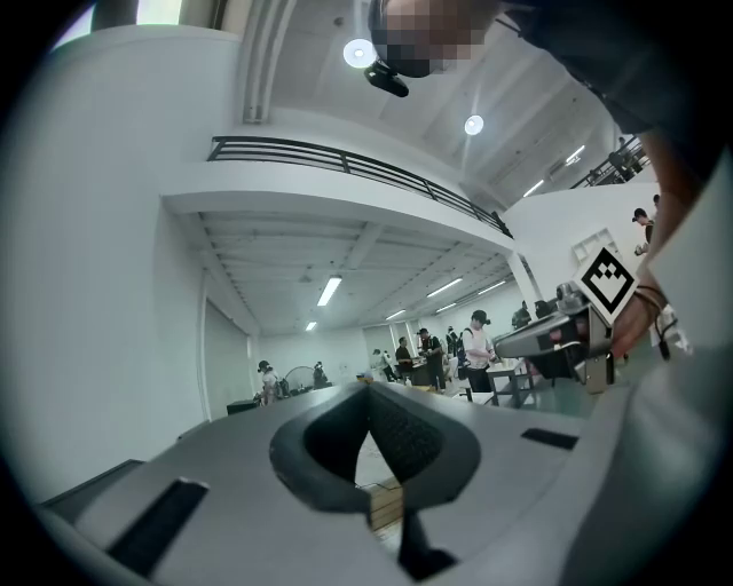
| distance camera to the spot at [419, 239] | 261.3 centimeters |
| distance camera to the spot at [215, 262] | 188.3 centimeters |
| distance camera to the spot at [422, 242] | 267.1 centimeters |
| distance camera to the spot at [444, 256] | 320.1 centimeters |
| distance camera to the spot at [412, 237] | 252.8 centimeters |
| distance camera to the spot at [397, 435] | 7.5 centimeters |
